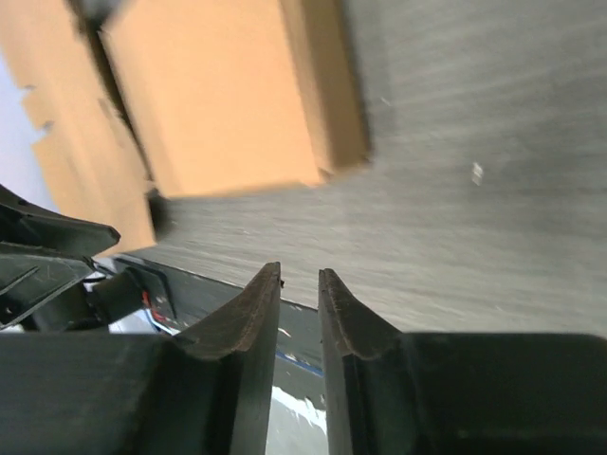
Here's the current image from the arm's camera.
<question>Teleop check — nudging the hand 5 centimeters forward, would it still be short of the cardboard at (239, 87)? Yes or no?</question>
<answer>yes</answer>
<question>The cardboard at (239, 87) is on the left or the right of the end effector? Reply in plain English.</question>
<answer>Relative to the end effector, the cardboard at (239, 87) falls on the left.</answer>
